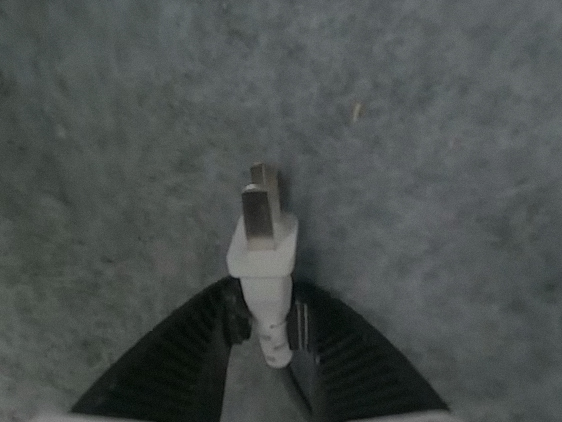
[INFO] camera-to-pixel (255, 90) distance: 11.0 centimeters
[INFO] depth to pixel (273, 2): 10.1 centimeters
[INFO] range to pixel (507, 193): 10.5 centimeters
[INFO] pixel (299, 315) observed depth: 11.2 centimeters
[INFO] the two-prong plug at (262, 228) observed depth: 10.4 centimeters
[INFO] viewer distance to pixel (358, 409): 8.3 centimeters
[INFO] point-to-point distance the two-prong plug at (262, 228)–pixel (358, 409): 4.2 centimeters
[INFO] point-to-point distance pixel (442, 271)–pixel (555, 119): 4.4 centimeters
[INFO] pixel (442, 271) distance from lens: 11.6 centimeters
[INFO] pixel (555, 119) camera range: 9.7 centimeters
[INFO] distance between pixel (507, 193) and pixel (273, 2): 6.9 centimeters
